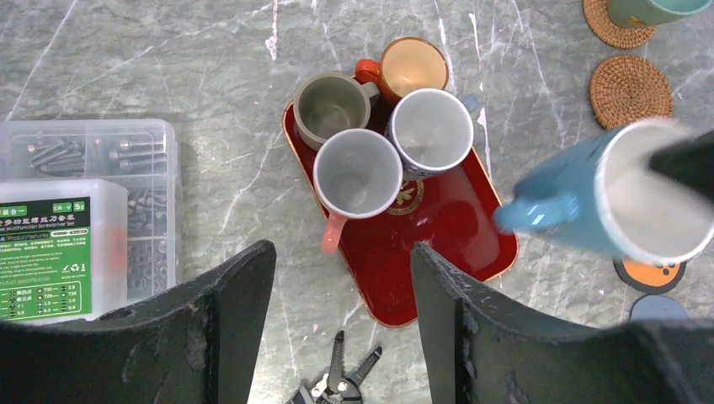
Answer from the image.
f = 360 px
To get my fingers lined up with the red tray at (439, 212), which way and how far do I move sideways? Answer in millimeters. 91 right
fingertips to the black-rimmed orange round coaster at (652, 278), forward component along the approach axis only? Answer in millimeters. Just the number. 111
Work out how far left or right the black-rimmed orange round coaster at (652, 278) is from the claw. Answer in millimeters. 334 right
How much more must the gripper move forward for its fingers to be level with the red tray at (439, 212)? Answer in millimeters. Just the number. 150
